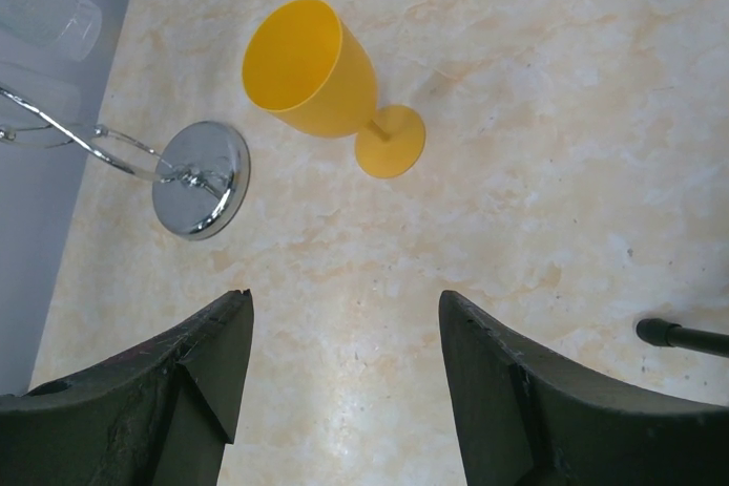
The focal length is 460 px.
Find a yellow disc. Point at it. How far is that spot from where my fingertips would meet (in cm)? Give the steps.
Where the fingertips would meet: pixel (342, 299), depth ≈ 14.9 cm
Yellow disc: pixel (386, 157), depth ≈ 44.2 cm
Ahead = object depth − fingertip depth = 44.2 − 14.9 = 29.3 cm
Right of the fingertips ≈ 3.5 cm
Down from the fingertips ≈ -9.7 cm
Distance = √(ahead² + right² + down²) = √(29.3² + 3.5² + (-9.7)²) = 31.1 cm
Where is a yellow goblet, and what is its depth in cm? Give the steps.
Location: (309, 74)
Edges: (295, 127), (371, 66)
Apparent span = √((371 − 295)² + (127 − 66)²) = 97 px
Actual span ≈ 6.9 cm
Depth = focal length × actual span ÷ apparent span = 460 × 6.9 ÷ 97 = 32.7 cm
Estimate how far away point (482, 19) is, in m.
0.424
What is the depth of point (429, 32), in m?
0.449
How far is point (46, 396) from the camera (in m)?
0.065
